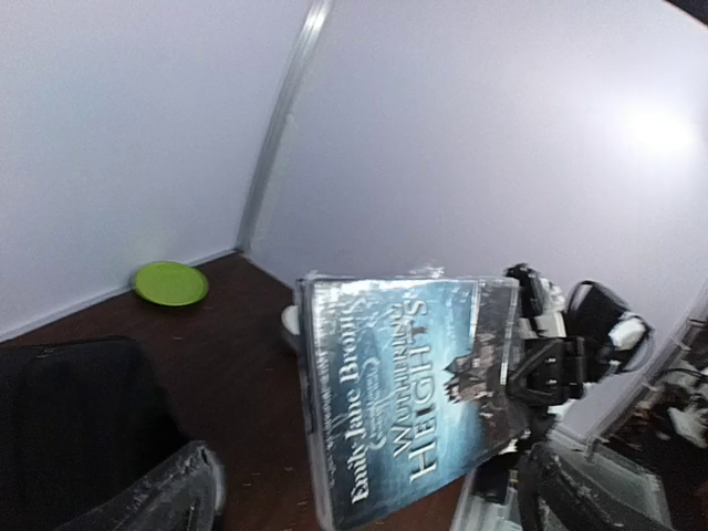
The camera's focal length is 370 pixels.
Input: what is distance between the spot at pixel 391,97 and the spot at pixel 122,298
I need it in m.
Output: 0.67 m
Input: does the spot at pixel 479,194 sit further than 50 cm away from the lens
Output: Yes
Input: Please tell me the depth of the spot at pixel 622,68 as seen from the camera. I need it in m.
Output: 0.51 m
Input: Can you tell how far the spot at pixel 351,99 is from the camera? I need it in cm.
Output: 75 cm
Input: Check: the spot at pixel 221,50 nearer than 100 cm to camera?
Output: Yes
